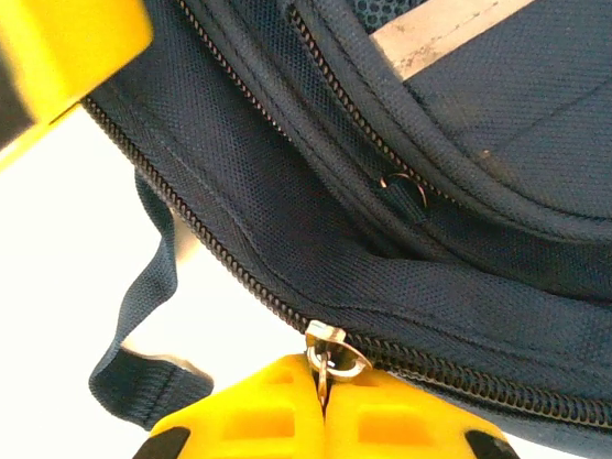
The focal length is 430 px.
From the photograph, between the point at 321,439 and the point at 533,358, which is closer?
the point at 321,439

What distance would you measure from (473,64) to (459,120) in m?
0.012

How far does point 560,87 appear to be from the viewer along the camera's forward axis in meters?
0.090

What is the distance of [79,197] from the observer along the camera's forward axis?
6.38 inches

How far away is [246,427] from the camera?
0.071 meters

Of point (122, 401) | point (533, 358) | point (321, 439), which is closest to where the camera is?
point (321, 439)

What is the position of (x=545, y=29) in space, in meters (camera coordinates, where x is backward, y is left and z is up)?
(-0.087, -0.050, 0.042)

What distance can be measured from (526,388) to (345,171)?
6.0cm

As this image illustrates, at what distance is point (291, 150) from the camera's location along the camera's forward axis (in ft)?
0.357

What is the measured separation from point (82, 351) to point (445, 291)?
144 millimetres

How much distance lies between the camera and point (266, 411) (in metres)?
0.071

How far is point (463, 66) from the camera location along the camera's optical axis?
90mm

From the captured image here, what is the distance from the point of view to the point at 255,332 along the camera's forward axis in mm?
159

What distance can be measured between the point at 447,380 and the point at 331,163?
5.4 centimetres

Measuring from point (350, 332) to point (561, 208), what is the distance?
0.177ft

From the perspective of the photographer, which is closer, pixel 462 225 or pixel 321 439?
pixel 321 439

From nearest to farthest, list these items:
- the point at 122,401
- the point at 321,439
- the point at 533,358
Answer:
the point at 321,439
the point at 533,358
the point at 122,401

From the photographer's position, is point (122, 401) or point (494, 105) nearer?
point (494, 105)

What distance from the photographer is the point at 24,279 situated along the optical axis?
16.9 cm

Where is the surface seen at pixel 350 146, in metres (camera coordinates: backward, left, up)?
(-0.102, -0.011, 0.020)

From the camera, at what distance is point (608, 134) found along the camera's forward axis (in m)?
0.091

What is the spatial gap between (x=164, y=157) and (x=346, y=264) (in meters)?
0.050

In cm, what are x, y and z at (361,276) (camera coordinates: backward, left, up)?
(-9.6, -1.2, -1.0)
